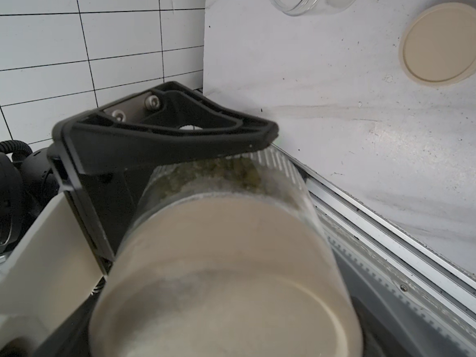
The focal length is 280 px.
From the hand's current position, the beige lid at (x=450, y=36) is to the right.
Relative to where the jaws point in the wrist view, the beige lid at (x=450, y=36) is 6.2cm up.
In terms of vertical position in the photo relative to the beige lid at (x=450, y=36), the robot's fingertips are further down.
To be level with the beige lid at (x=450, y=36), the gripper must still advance 24.3cm.
